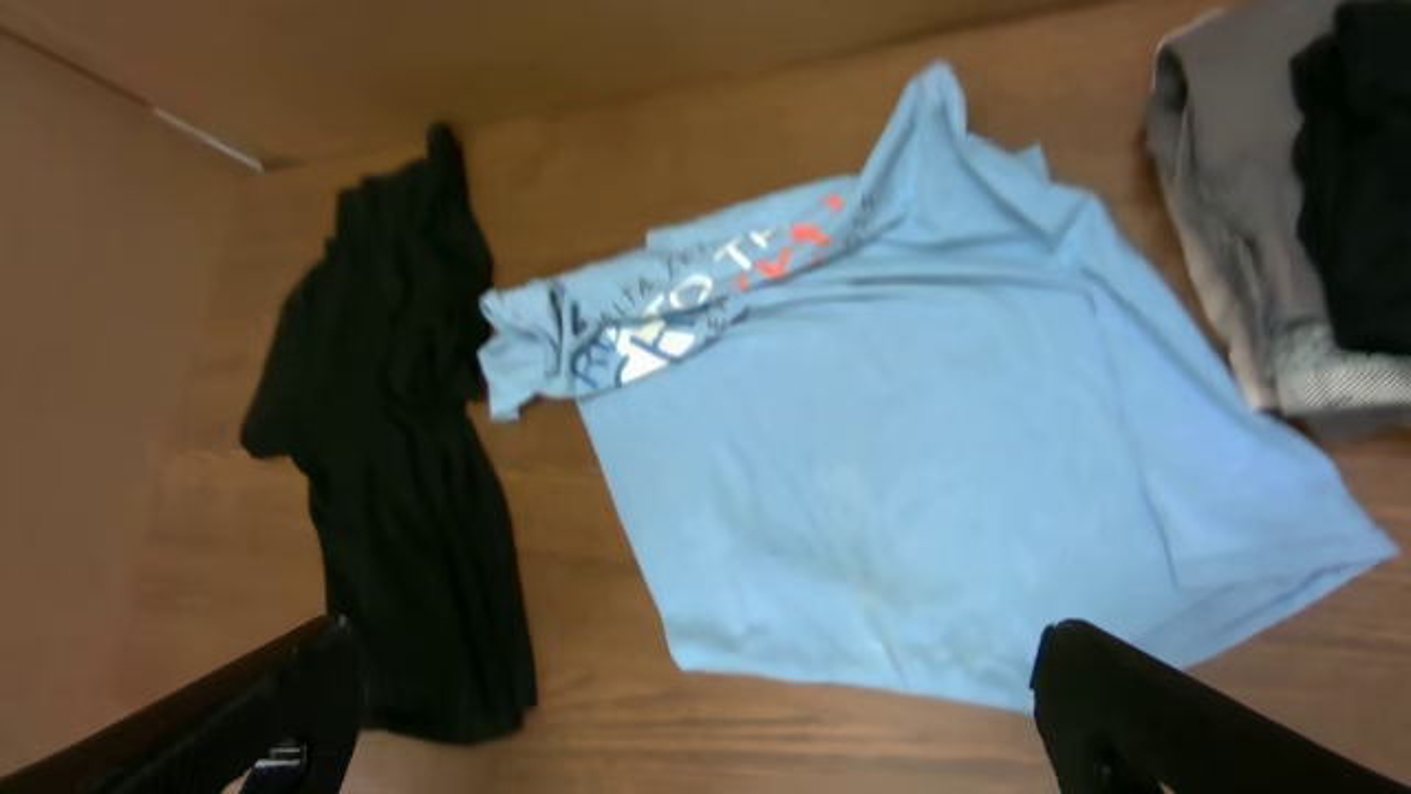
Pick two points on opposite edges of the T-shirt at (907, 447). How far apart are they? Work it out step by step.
Physical size ≈ 42.1 cm
Opposite edges: (665, 628), (1149, 269)
Size in the image = sqrt((1149 - 665)^2 + (628 - 269)^2) = 603 px
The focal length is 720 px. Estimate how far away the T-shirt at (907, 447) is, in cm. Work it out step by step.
Depth = focal length * physical size / size in the image = 720 * 42.1 / 603 = 50.3 cm
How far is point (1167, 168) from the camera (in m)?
0.468
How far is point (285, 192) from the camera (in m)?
0.908
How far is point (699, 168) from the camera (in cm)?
65.3
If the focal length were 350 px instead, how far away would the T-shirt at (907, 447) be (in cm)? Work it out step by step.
Depth = focal length * physical size / size in the image = 350 * 42.1 / 603 = 24.4 cm
